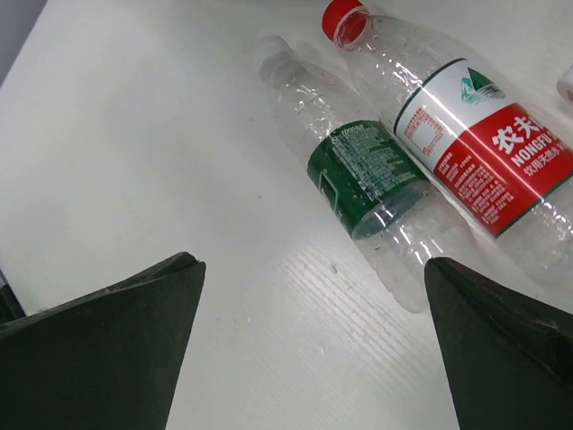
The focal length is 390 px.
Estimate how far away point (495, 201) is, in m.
0.21
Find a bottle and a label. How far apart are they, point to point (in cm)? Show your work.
Bottle: at (553, 212), depth ≈ 19.4 cm
Label: at (500, 161), depth ≈ 20.3 cm
Gap in the image plane ≈ 3.5 cm
Depth gap = 20.3 - 19.4 = 0.9 cm
Distance = sqrt(gap in the image plane^2 + depth gap^2) = sqrt(3.5^2 + 0.9^2) = 3.6 cm
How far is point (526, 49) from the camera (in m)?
0.26
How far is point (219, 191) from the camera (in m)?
0.35
